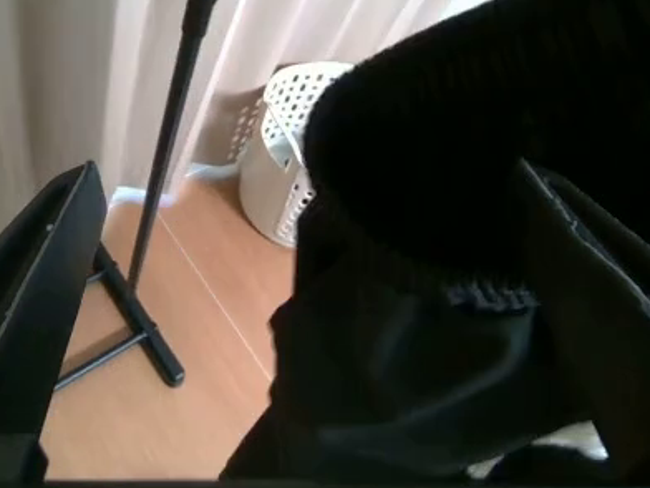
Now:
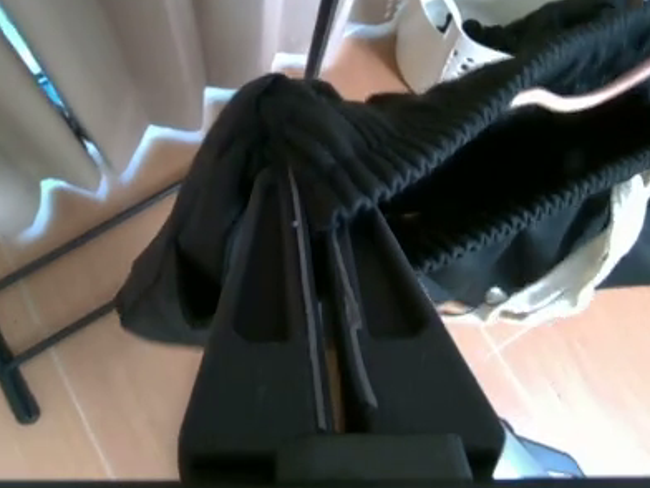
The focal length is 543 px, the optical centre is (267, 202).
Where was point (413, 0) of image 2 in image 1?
[256, 142]
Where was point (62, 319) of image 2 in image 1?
out of view
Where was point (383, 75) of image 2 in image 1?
[227, 214]
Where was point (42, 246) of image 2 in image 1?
out of view
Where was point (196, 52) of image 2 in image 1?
[27, 173]
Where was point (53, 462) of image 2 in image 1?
out of view
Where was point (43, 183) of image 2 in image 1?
out of view
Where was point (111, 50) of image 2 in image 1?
out of view
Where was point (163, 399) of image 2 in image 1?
out of view
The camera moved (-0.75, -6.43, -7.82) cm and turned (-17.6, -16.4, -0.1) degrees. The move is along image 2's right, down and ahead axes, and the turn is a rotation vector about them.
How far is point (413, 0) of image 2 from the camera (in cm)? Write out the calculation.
Match in image 1: (256, 142)
Lens distortion: small
Without the rotation = (256, 142) rotated by (17.6, 16.4, 0.1) degrees = (423, -46)
Parallax in y = -46 − 0 = -46 px
Pixels from centre = -46 − 202 = -248 px
Depth = (focal length × move down − pixels from centre × move ahead) / parallax = (543 × (-6.43) − (-248) × (-7.82)) / (-46) = (-3491.49 − 1939.36) / (-46) = -5430.85 / (-46) = 118.1 cm
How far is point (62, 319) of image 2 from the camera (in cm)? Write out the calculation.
Match in image 1: out of view, so can't triangulate
Depth ≈ 114.4 cm
